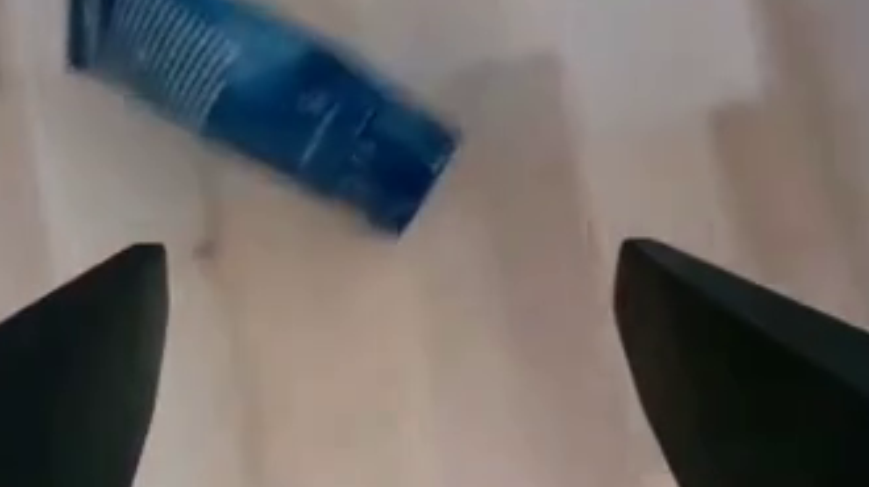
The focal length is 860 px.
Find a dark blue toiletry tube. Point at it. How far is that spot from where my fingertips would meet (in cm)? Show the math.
Where the fingertips would meet: at (410, 289), depth ≈ 10.9 cm
Dark blue toiletry tube: at (190, 46), depth ≈ 18.8 cm
Ahead = object depth − fingertip depth = 18.8 − 10.9 = 7.9 cm
Right of the fingertips ≈ -4.0 cm
Down from the fingertips ≈ -4.0 cm
Total distance = √(ahead² + right² + down²) = √(7.9² + (-4.0)² + (-4.0)²) = 9.7 cm
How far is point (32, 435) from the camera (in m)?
0.068
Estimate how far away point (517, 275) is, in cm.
20.0
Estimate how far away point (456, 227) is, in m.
0.203
